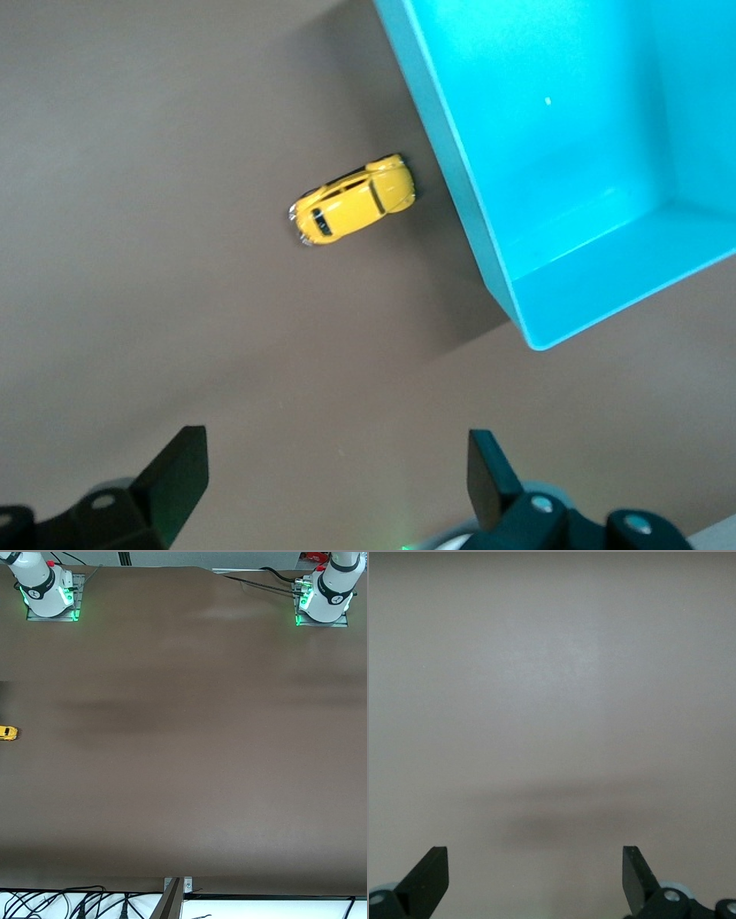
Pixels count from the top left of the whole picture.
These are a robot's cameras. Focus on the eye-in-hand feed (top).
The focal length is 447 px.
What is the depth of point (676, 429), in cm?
60.5
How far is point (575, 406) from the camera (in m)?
0.552
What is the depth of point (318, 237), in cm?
38.4
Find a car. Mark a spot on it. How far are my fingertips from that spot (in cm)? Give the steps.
Where the fingertips would meet: at (341, 438), depth ≈ 16.4 cm
Car: at (354, 202), depth ≈ 37.3 cm
Ahead = object depth - fingertip depth = 37.3 - 16.4 = 20.9 cm
Right of the fingertips ≈ -0.3 cm
Down from the fingertips ≈ -12.2 cm
Straight-line distance = sqrt(ahead^2 + right^2 + down^2) = sqrt(20.9^2 + (-0.3)^2 + (-12.2)^2) = 24.2 cm
